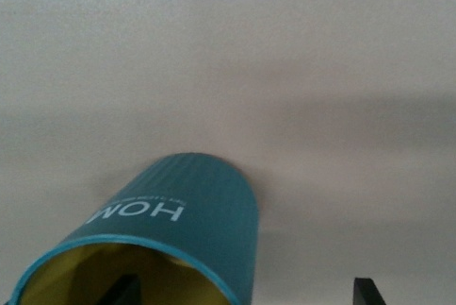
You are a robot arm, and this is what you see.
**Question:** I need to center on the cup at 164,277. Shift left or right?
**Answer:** left

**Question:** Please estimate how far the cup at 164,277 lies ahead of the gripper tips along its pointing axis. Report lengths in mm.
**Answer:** around 39 millimeters

